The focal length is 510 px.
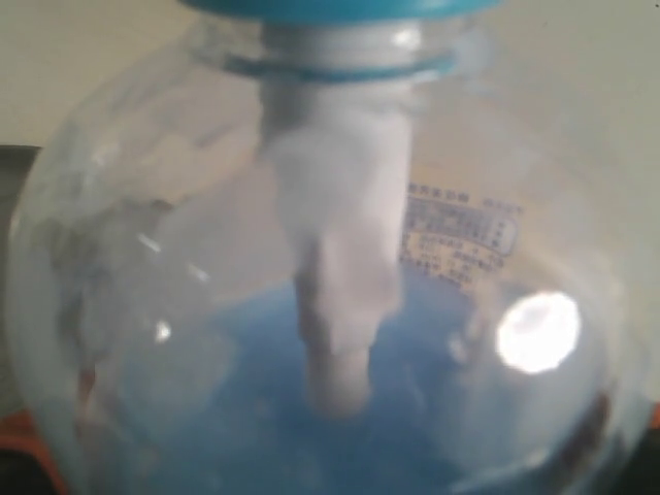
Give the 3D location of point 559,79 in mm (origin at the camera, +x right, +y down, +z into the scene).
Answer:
(190, -121, 421)

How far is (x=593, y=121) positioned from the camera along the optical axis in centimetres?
42.2

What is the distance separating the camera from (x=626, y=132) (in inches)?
16.39

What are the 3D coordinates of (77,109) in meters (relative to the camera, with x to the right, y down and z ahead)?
(-0.188, -0.088, 0.385)

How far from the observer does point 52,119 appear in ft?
1.210

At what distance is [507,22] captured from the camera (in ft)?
1.379

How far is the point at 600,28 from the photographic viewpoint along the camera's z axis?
391mm

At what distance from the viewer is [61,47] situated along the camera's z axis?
44.7 cm

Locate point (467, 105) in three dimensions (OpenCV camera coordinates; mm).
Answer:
(125, -109, 456)

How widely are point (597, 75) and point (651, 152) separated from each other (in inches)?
3.00

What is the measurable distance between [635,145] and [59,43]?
1.633ft

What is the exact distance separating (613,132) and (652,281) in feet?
0.404

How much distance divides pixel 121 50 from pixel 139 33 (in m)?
0.046

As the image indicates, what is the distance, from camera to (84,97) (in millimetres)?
401

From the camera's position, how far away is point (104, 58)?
45.4cm

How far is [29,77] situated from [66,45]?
0.223 feet

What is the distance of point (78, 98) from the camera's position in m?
0.397

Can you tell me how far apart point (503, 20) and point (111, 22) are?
37.2 cm
